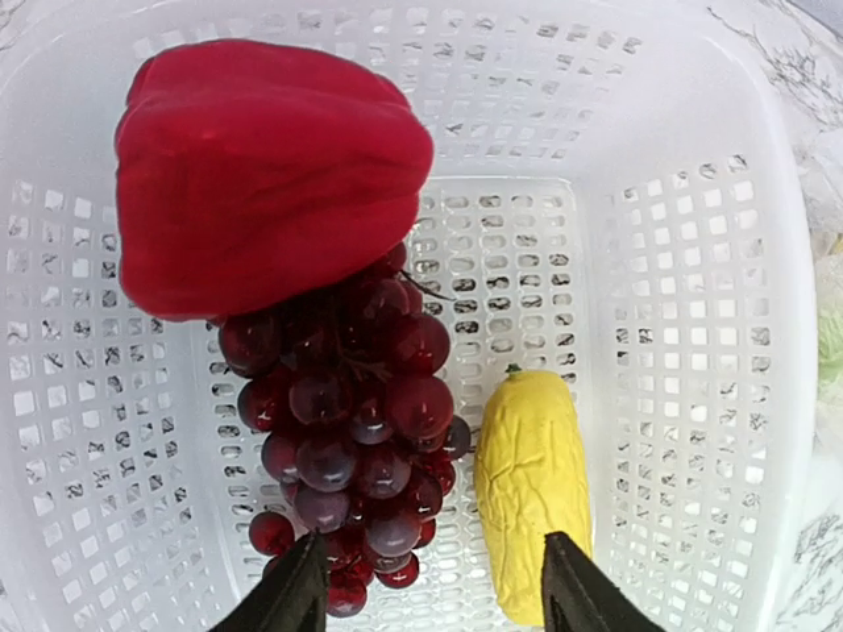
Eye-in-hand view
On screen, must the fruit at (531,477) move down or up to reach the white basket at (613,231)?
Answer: Up.
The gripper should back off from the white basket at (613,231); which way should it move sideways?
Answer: Left.
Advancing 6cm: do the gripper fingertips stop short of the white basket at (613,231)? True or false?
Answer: True.
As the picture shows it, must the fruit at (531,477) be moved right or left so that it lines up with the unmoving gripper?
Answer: Left.
